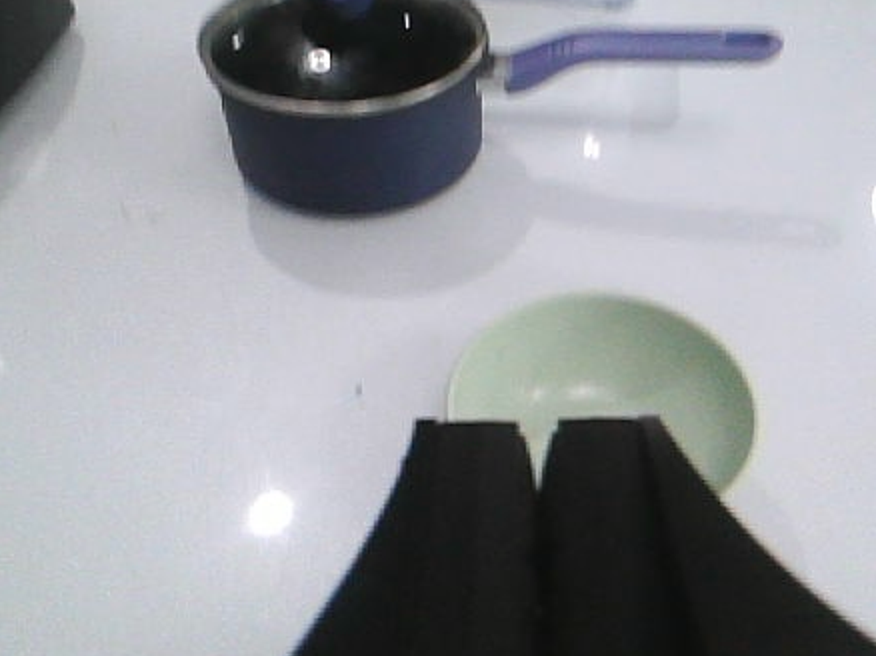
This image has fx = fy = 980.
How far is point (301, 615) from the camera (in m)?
0.41
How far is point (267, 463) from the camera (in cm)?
47.0
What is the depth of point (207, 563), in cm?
43.0
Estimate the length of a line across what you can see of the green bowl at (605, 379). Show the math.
Physical size ≈ 13.5 cm
Edge pixels: (451, 380), (753, 397)
Size in the image = √((753 - 451)² + (397 - 380)²) = 302 px
